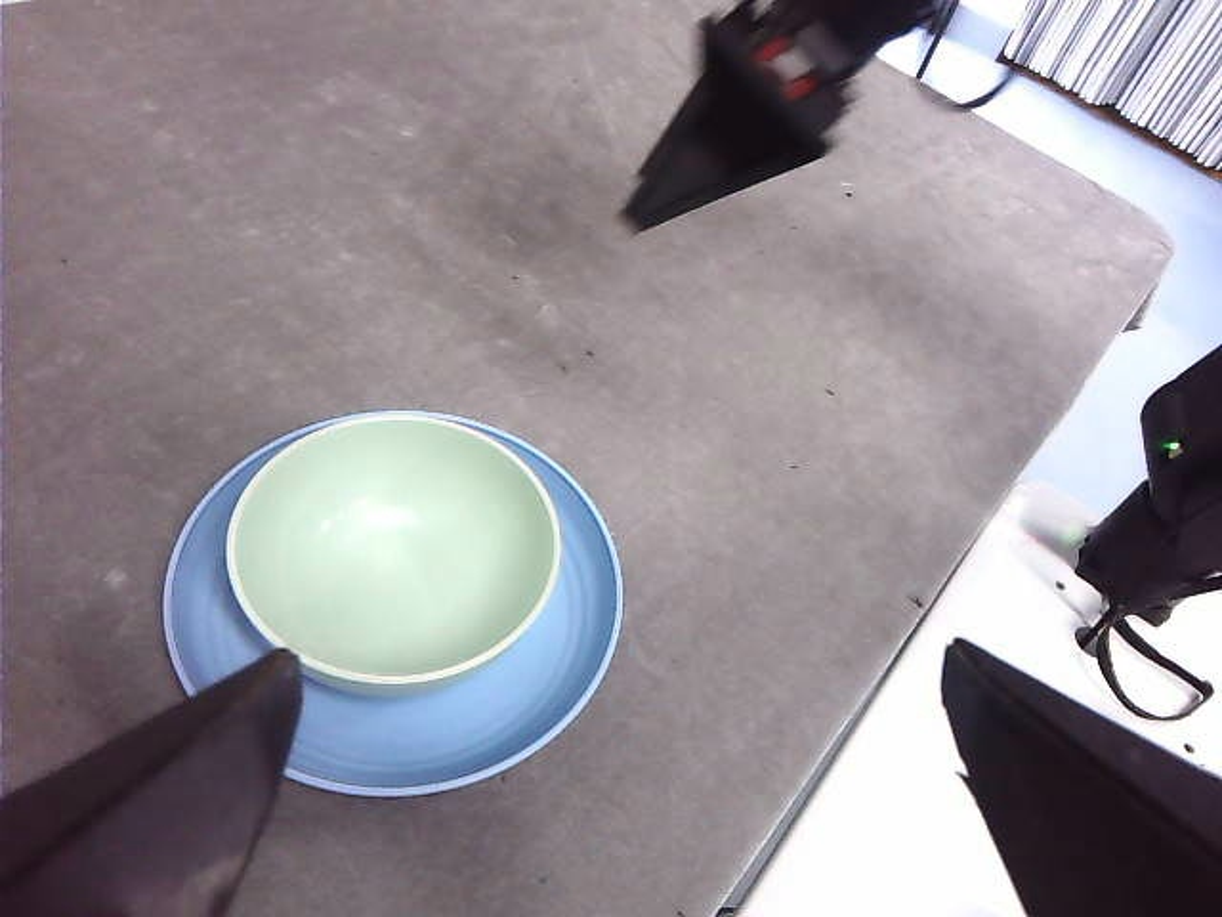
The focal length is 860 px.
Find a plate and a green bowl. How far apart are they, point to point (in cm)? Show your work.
Plate: at (443, 736), depth ≈ 37.4 cm
Green bowl: at (392, 549), depth ≈ 42.5 cm
Difference in the image plane ≈ 8.3 cm
Depth difference = 42.5 - 37.4 = 5.1 cm
Distance = √(difference in the image plane² + depth difference²) = √(8.3² + 5.1²) = 9.7 cm
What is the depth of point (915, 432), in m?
0.580
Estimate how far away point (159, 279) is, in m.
0.511
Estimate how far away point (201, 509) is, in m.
0.401
